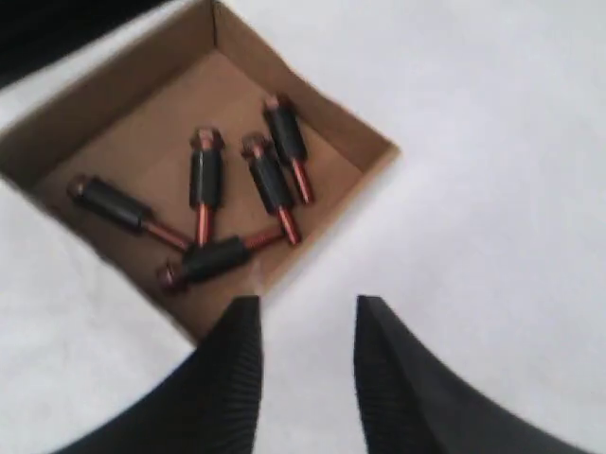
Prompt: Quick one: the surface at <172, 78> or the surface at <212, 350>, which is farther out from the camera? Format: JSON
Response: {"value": "surface at <172, 78>"}

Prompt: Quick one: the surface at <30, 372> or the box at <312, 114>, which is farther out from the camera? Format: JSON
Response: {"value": "box at <312, 114>"}

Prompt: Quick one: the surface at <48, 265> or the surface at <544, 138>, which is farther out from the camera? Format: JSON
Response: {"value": "surface at <544, 138>"}

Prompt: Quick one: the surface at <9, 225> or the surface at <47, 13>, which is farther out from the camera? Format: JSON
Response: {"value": "surface at <47, 13>"}

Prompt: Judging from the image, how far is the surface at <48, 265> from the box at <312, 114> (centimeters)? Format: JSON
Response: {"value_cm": 19.6}

